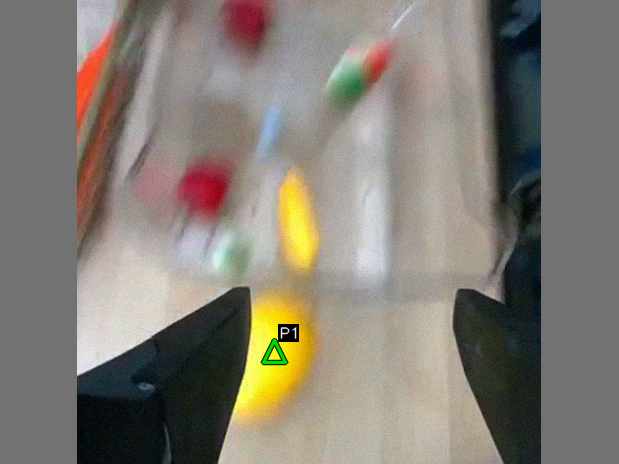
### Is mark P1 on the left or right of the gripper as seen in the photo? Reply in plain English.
For mark P1, it's left.

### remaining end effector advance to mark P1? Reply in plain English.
Approx. 3.4 inches.

